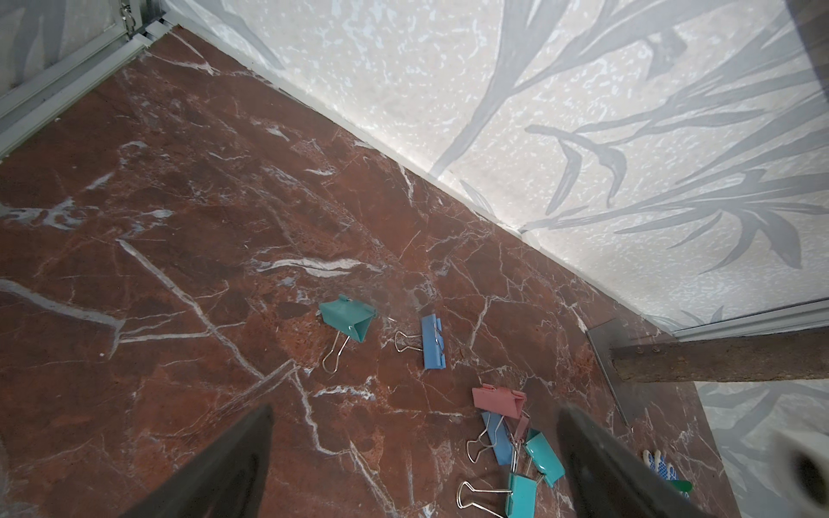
Right now, the pink clip is 241 millimetres from the gripper tips.
